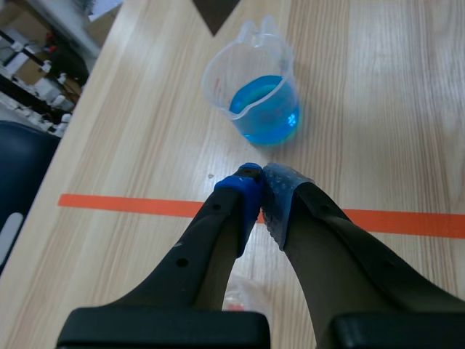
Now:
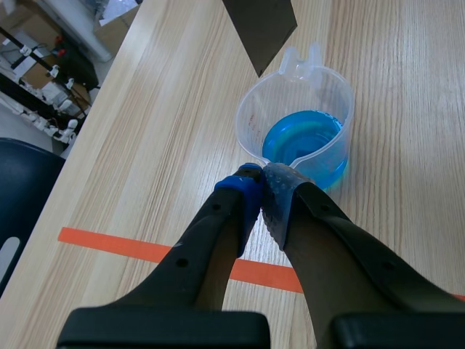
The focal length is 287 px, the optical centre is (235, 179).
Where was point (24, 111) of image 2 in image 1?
[18, 107]
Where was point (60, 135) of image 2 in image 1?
[54, 130]
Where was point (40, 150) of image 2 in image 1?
[37, 132]
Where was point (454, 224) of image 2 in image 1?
[380, 158]
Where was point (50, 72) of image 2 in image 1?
[42, 67]
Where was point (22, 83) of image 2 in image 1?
[15, 79]
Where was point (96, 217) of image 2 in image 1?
[91, 182]
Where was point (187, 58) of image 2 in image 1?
[168, 41]
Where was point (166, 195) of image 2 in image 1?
[151, 158]
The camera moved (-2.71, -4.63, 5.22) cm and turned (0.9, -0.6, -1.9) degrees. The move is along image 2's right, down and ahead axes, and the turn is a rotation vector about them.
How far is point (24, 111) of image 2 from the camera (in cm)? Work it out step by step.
In image 1: (18, 107)
Lens distortion: small
Corrected for the turn = (18, 107) rotated by (-0.9, 0.6, 1.9) degrees = (26, 105)
Shift in y = 105 - 111 = -6 px, too small to triangulate
Depth by eye ≈ 153.3 cm
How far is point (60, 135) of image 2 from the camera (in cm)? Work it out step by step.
In image 1: (54, 130)
Lens distortion: small
Corrected for the turn = (54, 130) rotated by (-0.9, 0.6, 1.9) degrees = (60, 129)
Shift in y = 129 - 135 = -6 px, too small to triangulate
Depth by eye ≈ 164.3 cm
